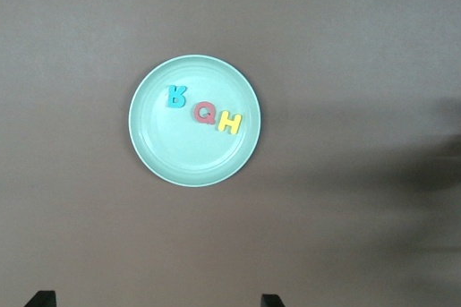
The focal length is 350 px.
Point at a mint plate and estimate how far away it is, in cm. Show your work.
Pixel: (179, 155)
Edge pixels: (128, 121), (260, 121)
Size in the image = 260 - 128 = 132 px
Actual size ≈ 20.2 cm
Depth = focal length × actual size / size in the image = 350 × 20.2 / 132 = 53.6 cm
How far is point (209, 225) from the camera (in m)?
0.60
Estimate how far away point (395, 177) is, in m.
0.57
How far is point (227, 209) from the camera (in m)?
0.59
